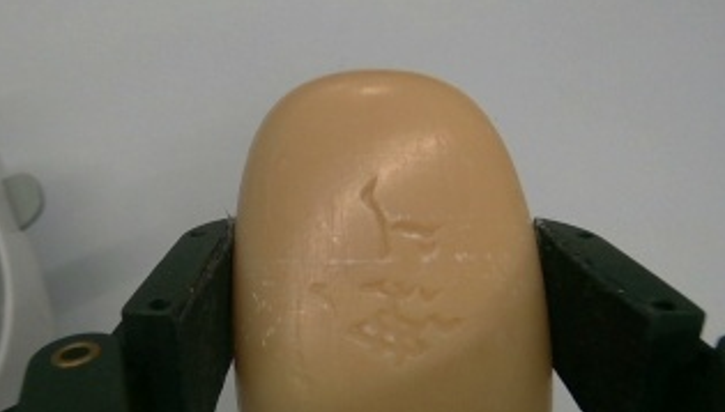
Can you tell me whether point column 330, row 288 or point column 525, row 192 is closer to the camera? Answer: point column 330, row 288
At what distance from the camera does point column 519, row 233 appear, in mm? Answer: 90
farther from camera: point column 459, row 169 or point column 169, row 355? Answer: point column 459, row 169
